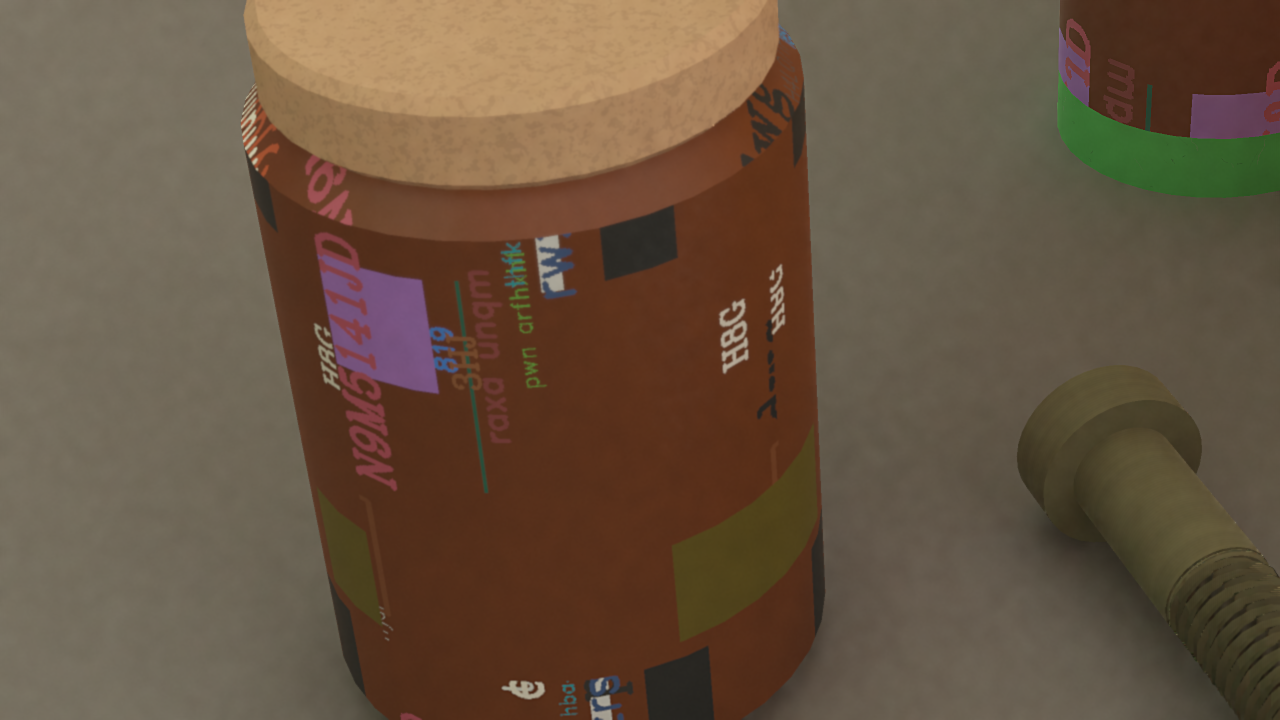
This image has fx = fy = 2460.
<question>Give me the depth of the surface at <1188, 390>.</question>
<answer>about 48.4 cm</answer>
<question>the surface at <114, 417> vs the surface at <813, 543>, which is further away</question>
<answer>the surface at <114, 417></answer>
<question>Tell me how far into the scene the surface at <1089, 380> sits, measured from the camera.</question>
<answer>about 43.8 cm</answer>
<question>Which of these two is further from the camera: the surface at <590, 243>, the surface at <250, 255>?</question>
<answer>the surface at <250, 255></answer>
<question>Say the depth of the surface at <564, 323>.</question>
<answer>about 35.2 cm</answer>
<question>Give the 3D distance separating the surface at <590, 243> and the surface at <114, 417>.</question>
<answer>about 19.0 cm</answer>
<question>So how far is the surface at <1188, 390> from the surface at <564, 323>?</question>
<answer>about 17.8 cm</answer>
